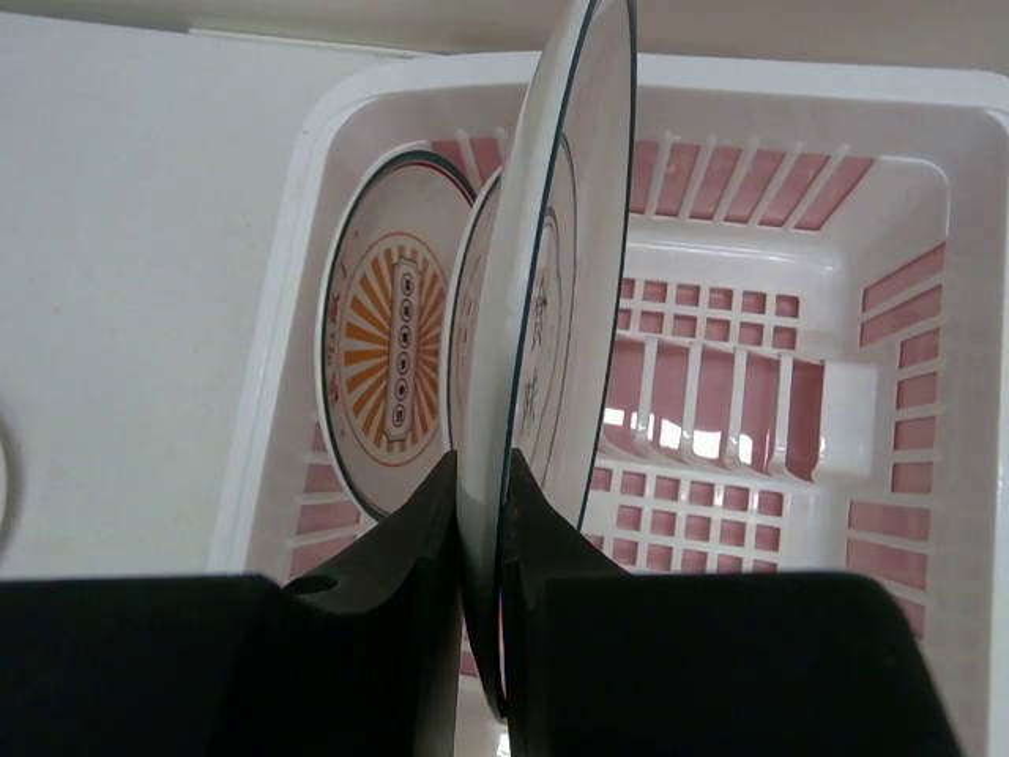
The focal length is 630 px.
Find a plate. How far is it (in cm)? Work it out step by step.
Pixel: (390, 264)
Edges: (368, 512), (407, 150)
Apparent span = √((407 - 368)² + (512 - 150)²) = 364 px
Actual span ≈ 15.4 cm
Distance from the camera = focal length × actual span / apparent span = 630 × 15.4 / 364 = 26.7 cm
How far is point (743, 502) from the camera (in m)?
0.359
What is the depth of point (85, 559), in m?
0.422
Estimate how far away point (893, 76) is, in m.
0.252
